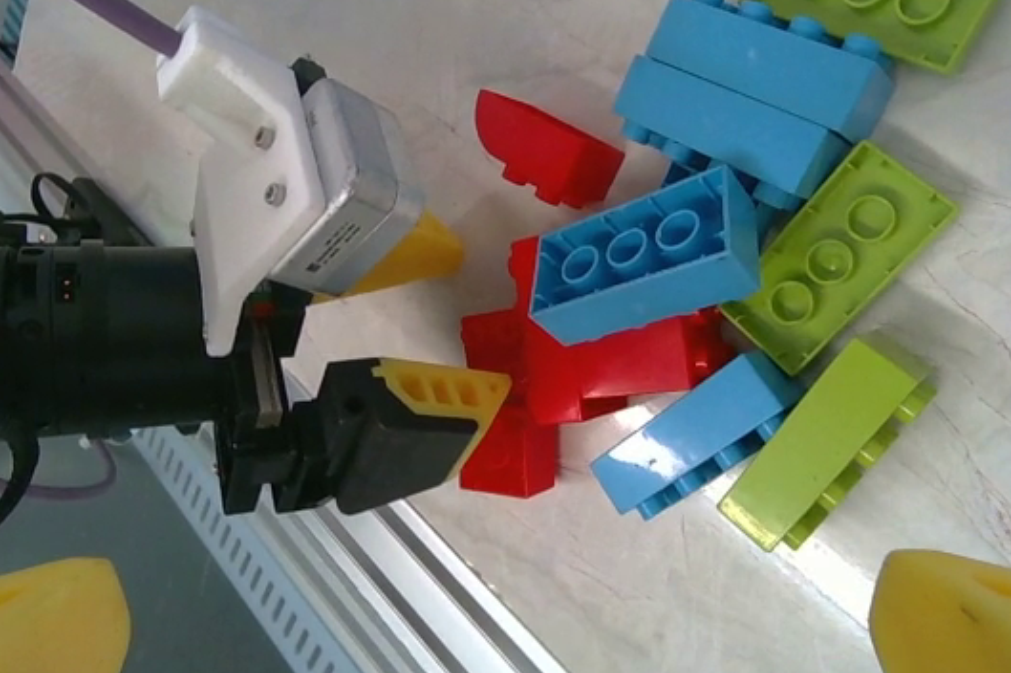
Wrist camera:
Tapping the small green brick at <872, 389> on its right edge sends it which way, away from the centre or toward the centre of the image? toward the centre
If sunlight bounced off a mirror at the small green brick at <872, 389> and landed on the red lego at <545, 153>, which way in the frame would the reflected light travel, left or right? left
